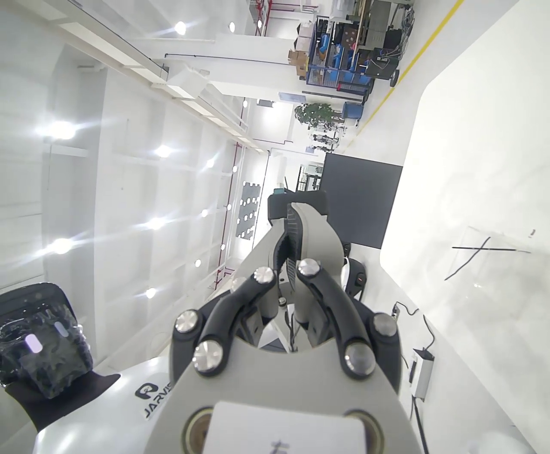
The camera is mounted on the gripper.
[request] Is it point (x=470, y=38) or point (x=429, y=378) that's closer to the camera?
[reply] Point (x=429, y=378)
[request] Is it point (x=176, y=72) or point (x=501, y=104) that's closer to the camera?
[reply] Point (x=501, y=104)
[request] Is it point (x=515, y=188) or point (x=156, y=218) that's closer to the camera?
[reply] Point (x=515, y=188)
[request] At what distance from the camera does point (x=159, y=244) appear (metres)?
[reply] 4.07 metres
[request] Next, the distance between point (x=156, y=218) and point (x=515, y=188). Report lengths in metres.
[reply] 4.55 metres
